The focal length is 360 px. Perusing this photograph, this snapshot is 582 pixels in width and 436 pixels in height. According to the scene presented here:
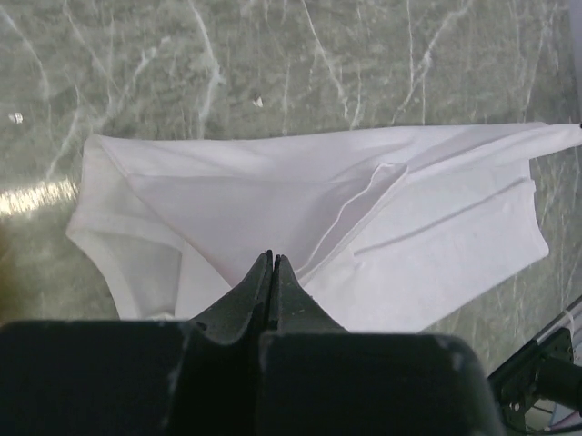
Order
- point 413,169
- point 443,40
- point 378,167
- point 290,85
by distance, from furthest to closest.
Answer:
point 443,40
point 413,169
point 378,167
point 290,85

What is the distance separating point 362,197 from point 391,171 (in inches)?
2.05

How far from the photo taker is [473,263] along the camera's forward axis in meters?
0.466

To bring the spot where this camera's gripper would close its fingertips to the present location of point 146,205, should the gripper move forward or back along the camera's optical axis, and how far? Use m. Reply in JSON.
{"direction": "forward", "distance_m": 0.122}

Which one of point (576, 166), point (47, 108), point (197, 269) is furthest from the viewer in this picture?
point (576, 166)

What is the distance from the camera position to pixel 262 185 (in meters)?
0.317

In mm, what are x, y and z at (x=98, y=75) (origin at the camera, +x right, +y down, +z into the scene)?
(-137, -104, 253)

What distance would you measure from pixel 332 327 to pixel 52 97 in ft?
0.848

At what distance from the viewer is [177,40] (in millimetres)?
279

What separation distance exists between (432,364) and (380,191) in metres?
0.360

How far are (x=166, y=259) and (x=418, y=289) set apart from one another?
0.290 metres

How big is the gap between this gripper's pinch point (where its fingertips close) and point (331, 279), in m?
0.217

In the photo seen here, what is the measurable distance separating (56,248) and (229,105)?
0.170 meters

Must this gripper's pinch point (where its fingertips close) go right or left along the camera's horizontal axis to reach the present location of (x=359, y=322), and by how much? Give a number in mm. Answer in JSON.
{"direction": "right", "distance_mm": 80}

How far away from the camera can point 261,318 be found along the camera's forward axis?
8.4cm

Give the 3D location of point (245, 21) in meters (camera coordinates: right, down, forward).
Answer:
(-0.039, -0.173, 0.306)

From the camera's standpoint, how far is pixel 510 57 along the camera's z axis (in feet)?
1.646

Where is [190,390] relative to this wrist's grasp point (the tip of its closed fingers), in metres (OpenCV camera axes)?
(-0.005, 0.002, -0.109)

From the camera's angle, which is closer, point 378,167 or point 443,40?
point 378,167

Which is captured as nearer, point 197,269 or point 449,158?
point 197,269

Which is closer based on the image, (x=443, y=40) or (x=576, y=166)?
(x=443, y=40)

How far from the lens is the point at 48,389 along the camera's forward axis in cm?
3.0

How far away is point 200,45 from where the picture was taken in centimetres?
28.8

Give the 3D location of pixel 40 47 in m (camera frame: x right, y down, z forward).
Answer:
(-0.167, -0.116, 0.236)

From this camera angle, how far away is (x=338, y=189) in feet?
1.166

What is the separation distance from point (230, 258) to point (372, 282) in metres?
0.166

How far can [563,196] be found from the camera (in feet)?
1.917
